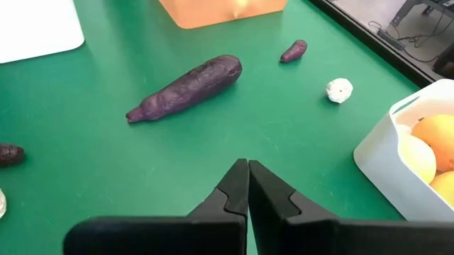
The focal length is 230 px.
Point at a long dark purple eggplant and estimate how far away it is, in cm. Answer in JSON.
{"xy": [215, 75], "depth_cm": 28.8}
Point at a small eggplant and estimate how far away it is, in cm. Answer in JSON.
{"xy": [294, 53], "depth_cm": 36.9}
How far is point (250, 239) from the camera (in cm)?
21.6
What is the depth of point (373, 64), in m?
0.408
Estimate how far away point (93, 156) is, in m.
0.245
